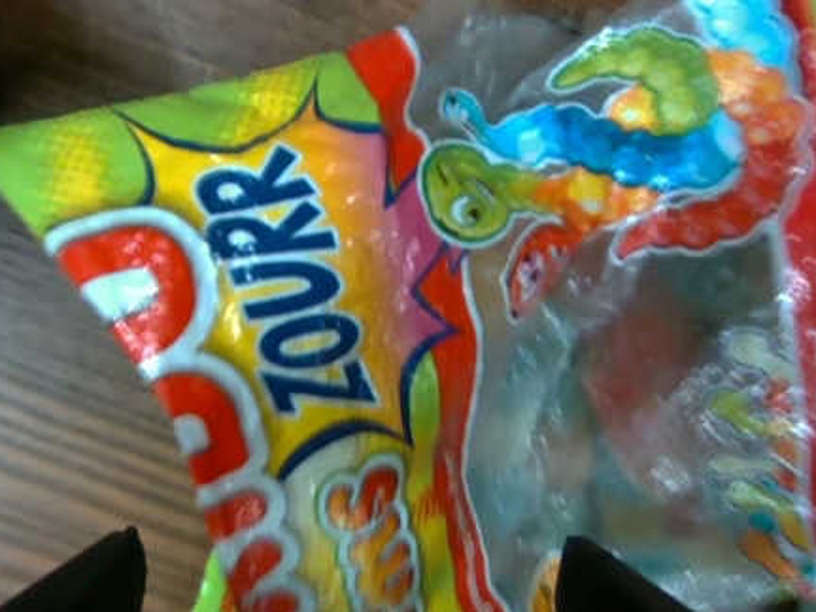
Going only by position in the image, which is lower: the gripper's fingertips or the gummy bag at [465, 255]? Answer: the gripper's fingertips
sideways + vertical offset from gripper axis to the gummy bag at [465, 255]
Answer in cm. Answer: right by 1.9 centimeters, up by 4.2 centimeters
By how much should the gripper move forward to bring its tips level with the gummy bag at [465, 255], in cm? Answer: 2.4 centimeters
